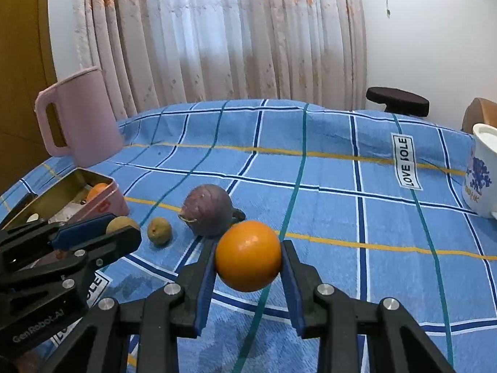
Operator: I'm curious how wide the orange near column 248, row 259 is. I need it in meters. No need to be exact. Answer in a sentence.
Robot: The estimated width of the orange near column 248, row 259 is 0.03 m.
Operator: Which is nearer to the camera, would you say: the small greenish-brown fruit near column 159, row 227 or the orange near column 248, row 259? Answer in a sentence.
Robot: Of the small greenish-brown fruit near column 159, row 227 and the orange near column 248, row 259, the shallower in depth is the orange.
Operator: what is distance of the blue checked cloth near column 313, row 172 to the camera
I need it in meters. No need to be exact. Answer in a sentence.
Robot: Along the camera's viewing axis, the blue checked cloth near column 313, row 172 is 0.28 m out.
